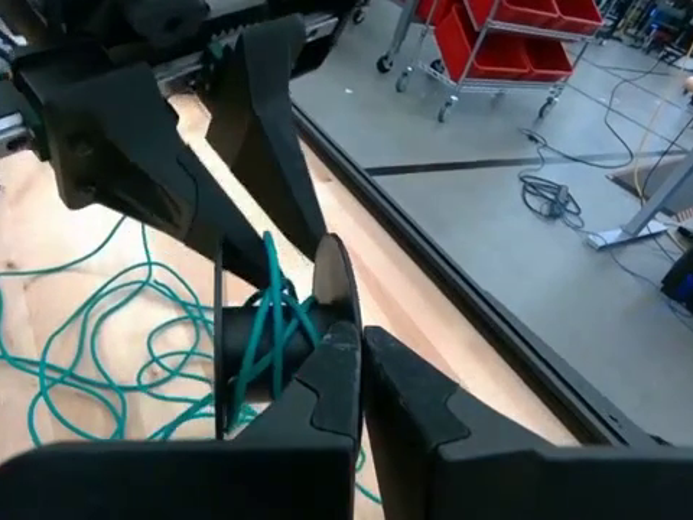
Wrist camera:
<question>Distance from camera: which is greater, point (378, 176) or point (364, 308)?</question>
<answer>Point (378, 176)</answer>
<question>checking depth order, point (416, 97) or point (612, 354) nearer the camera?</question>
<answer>Point (612, 354)</answer>
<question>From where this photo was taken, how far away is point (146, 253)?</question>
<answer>About 0.35 m</answer>
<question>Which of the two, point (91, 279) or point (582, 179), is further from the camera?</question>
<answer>Point (582, 179)</answer>
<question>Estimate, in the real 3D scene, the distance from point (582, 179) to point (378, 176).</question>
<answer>About 1.43 m</answer>
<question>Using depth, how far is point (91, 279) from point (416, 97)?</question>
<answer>About 3.12 m</answer>
